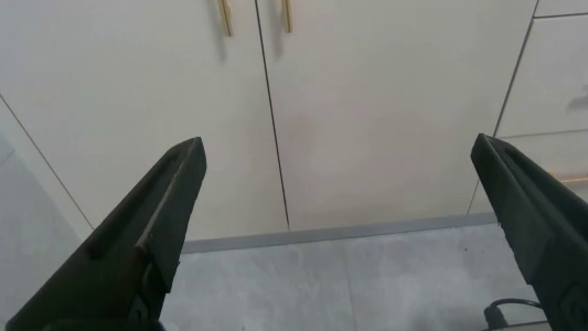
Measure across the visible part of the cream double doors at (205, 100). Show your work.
Real size ~ 79.1 cm
Edges: (7, 100), (502, 100)
Apparent size = 502 - 7 = 495 px
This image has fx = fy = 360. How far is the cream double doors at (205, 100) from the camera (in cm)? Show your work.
Distance from the camera = focal length * real size / apparent size = 360 * 79.1 / 495 = 57.5 cm
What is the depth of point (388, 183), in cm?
72.9
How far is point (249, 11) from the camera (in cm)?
49.3
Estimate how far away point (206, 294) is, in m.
0.802
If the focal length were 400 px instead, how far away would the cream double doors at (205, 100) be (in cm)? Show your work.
Distance from the camera = focal length * real size / apparent size = 400 * 79.1 / 495 = 63.9 cm
